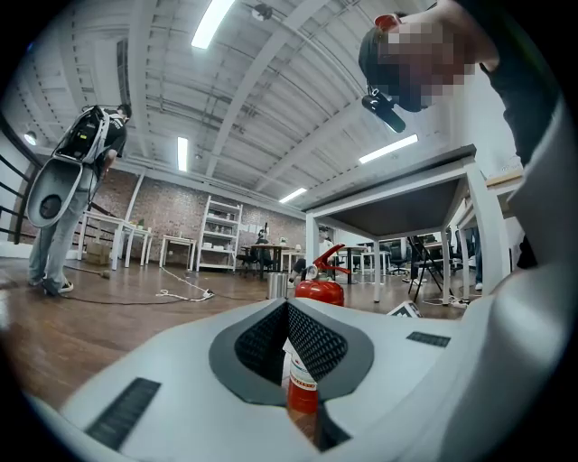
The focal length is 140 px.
How far is the spot at pixel [193, 153] from me, looking through this camera? Tell me briefly.
Roughly 3.00 m from the viewpoint.
How far is the spot at pixel [276, 110] from where the picture was taken? Tell me briefly.
About 2.04 m from the camera.
depth check: the spot at pixel [398, 208] vs the spot at pixel [262, 254], which is farther
Tell me briefly.
That's the spot at pixel [262, 254].
From the spot at pixel [284, 154], how far is the spot at pixel [398, 208]? Tell me briefly.
It's about 3.25 m.
